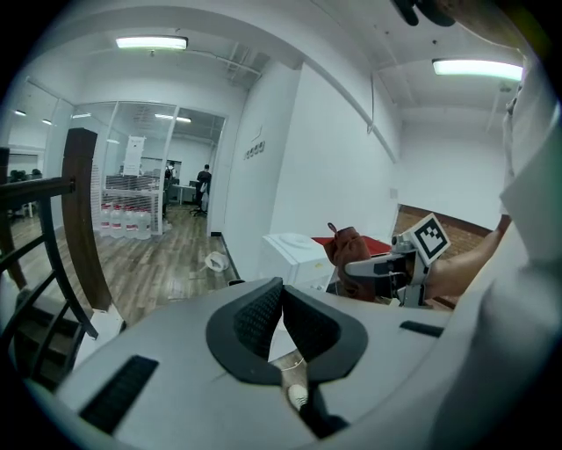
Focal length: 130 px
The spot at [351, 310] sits 0.062 m from the camera.
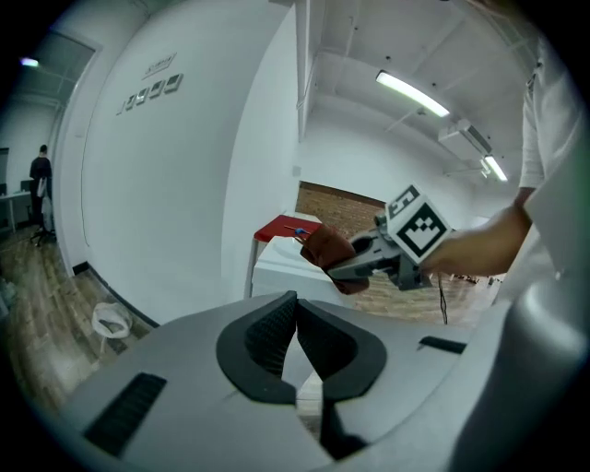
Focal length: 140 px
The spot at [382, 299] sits 1.618 m from the camera.
